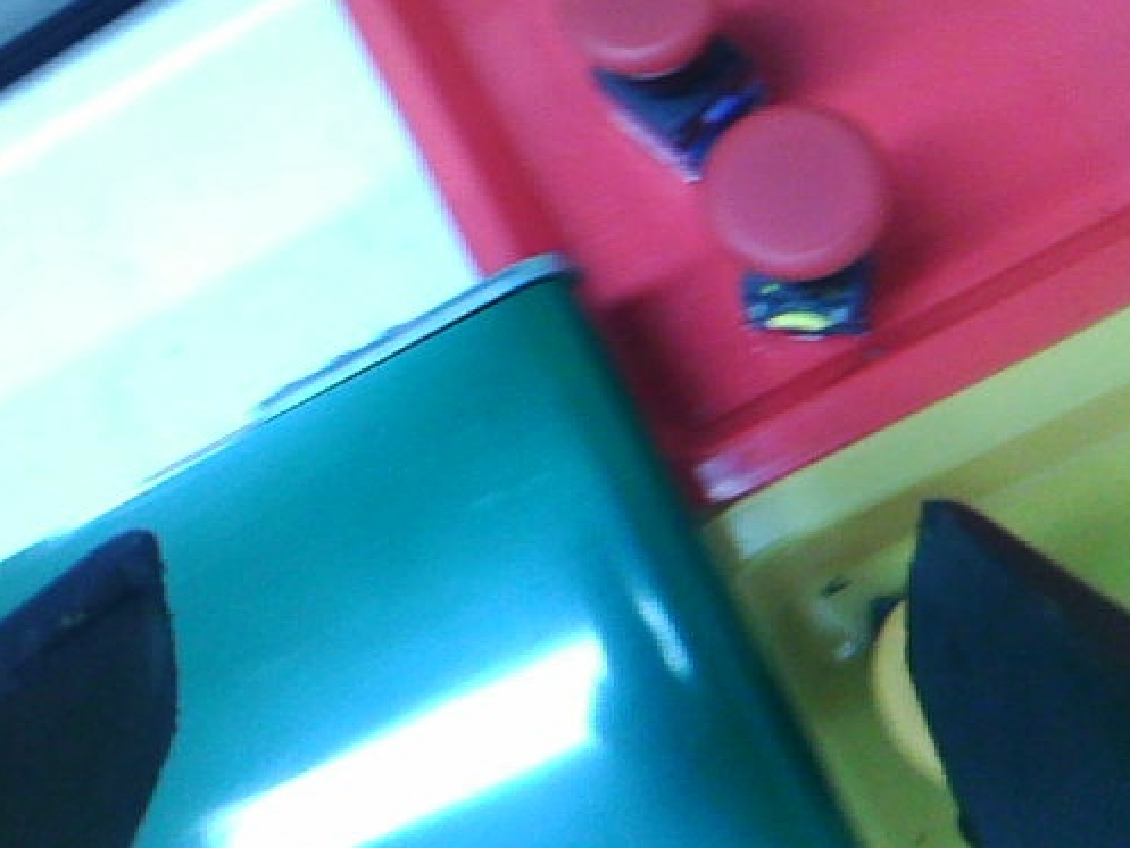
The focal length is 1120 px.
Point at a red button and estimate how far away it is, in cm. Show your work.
Position in the image: (794, 185)
Edges: (713, 220), (881, 163)
Size in the image = sqrt((881 - 713)^2 + (220 - 163)^2) = 177 px
True size ≈ 3.5 cm
Depth = focal length * true size / size in the image = 1120 * 3.5 / 177 = 22.1 cm
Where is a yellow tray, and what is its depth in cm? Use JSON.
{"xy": [1112, 449], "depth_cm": 27.0}
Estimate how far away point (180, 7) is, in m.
0.377
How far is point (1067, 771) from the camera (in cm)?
8.6
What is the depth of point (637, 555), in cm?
22.7
